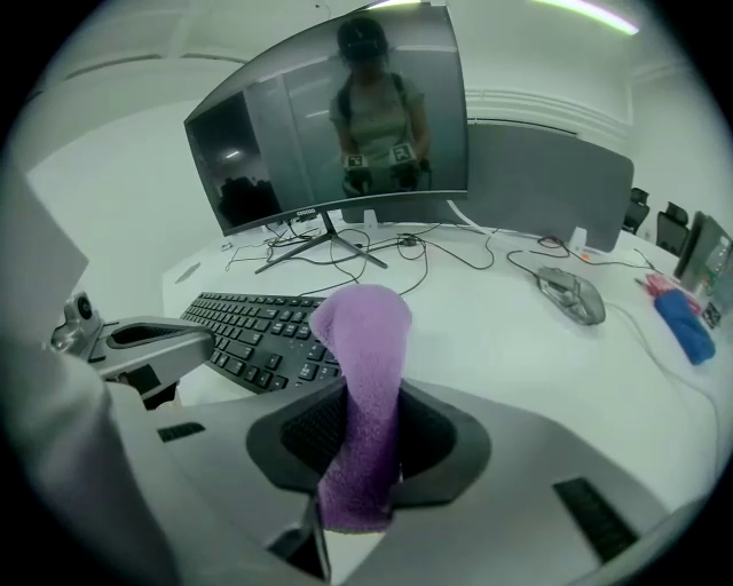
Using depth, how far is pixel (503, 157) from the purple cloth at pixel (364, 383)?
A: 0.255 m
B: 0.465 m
B
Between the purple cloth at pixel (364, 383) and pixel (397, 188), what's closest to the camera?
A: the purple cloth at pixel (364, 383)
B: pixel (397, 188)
A
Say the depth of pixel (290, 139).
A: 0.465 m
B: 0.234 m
B
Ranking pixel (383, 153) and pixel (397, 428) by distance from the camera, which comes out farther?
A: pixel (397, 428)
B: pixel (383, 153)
B
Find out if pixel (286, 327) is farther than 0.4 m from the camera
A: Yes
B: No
B
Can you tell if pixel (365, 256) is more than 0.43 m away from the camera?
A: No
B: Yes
A
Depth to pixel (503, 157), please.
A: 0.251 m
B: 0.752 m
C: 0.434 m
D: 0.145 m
A
